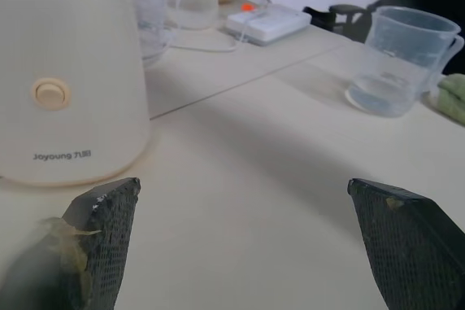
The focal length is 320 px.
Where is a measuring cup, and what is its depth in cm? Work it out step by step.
Position in the image: (401, 65)
Endpoints: (364, 50), (434, 75)
Size in pixels = sqrt((434 - 364)^2 + (75 - 50)^2) = 74 px
True size: about 8.4 cm
Distance = focal length * true size / size in pixels = 320 * 8.4 / 74 = 36.3 cm
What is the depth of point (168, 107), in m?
0.358
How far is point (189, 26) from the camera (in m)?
0.549
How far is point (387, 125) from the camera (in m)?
0.397
